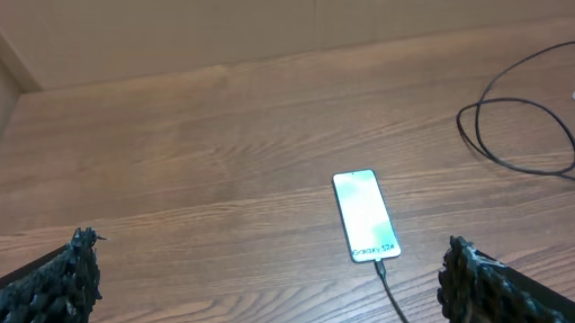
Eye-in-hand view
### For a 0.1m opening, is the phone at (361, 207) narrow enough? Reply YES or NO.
YES.

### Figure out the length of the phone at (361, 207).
Around 0.158m.

